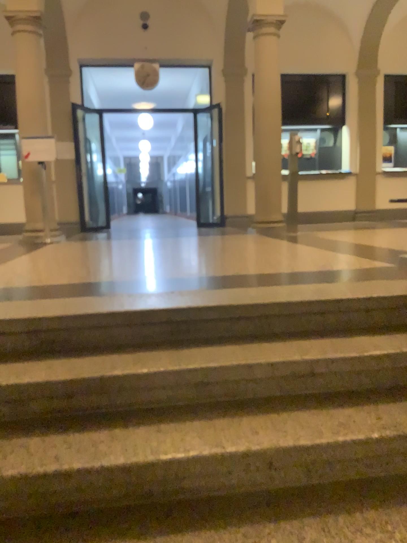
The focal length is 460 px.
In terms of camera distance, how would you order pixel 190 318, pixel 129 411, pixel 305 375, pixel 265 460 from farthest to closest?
1. pixel 190 318
2. pixel 305 375
3. pixel 129 411
4. pixel 265 460

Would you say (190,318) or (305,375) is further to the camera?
(190,318)

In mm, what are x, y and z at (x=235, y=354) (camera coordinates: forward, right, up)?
(1755, 126, -340)

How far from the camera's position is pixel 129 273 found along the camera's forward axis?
2803 millimetres

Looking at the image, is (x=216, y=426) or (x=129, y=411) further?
(x=129, y=411)

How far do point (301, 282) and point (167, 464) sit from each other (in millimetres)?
1234

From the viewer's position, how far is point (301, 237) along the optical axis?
14.7 ft

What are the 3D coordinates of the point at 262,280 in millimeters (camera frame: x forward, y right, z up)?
(2398, 316, -76)

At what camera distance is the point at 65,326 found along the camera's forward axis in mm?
1933

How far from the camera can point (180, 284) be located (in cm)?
240

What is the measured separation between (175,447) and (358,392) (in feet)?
2.45

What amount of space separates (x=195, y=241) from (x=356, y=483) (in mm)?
3226

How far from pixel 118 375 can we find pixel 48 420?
28cm

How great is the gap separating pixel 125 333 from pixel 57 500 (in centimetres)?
75

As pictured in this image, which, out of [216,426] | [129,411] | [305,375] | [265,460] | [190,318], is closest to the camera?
[265,460]

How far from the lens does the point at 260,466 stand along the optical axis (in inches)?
55.9

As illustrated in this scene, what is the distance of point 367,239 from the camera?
400 centimetres

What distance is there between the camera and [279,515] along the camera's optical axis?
1295mm

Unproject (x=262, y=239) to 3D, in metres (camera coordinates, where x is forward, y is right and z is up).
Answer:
(4.46, 0.59, 0.25)

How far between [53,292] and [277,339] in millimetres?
1154

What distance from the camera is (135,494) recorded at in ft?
4.49

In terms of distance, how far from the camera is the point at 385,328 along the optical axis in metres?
2.03

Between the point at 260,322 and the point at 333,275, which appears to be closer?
the point at 260,322
